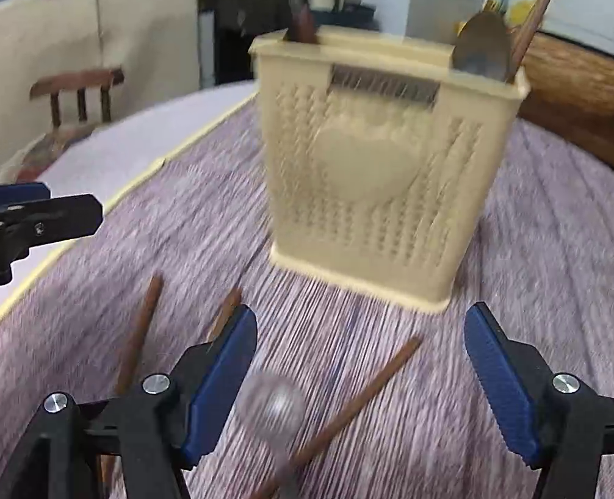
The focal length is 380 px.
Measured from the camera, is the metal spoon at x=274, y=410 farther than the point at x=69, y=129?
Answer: no
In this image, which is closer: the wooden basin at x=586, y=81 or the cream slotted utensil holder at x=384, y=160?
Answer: Going with the cream slotted utensil holder.
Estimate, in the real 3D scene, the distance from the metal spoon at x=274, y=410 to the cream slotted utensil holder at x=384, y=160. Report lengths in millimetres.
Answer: Estimated: 145 millimetres.
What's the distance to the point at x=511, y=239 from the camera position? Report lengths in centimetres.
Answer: The camera is 29.5 centimetres from the point at x=511, y=239.
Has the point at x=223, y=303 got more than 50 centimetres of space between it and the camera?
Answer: no
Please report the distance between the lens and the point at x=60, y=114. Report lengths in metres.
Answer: That's 0.745 metres.
